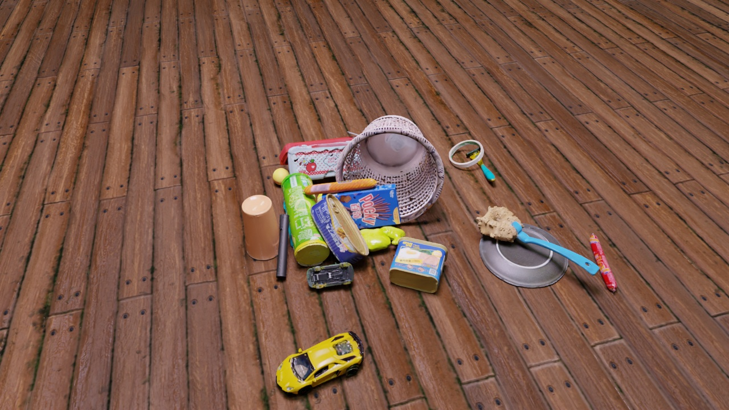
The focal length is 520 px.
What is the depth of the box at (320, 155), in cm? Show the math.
Edge pixels: (283, 147), (351, 139)
Actual size across the line of sight ≈ 16.4 cm
Size in the image = sqrt((351 - 283)^2 + (147 - 139)^2) = 68 px
Depth = focal length * actual size / size in the image = 520 * 16.4 / 68 = 125.4 cm
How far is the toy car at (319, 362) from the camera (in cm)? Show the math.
Edge pixels: (276, 381), (364, 347)
Actual size across the line of sight ≈ 15.9 cm
Size in the image = sqrt((364 - 276)^2 + (381 - 347)^2) = 94 px
Depth = focal length * actual size / size in the image = 520 * 15.9 / 94 = 88.0 cm
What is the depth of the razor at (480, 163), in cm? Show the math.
Edge pixels: (472, 150), (491, 182)
Actual size across the line of sight ≈ 9.1 cm
Size in the image = sqrt((491 - 472)^2 + (182 - 150)^2) = 37 px
Depth = focal length * actual size / size in the image = 520 * 9.1 / 37 = 127.9 cm
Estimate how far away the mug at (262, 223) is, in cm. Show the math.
Edge pixels: (257, 194), (264, 260)
Actual size across the line of sight ≈ 13.5 cm
Size in the image = sqrt((264 - 257)^2 + (260 - 194)^2) = 66 px
Depth = focal length * actual size / size in the image = 520 * 13.5 / 66 = 106.4 cm
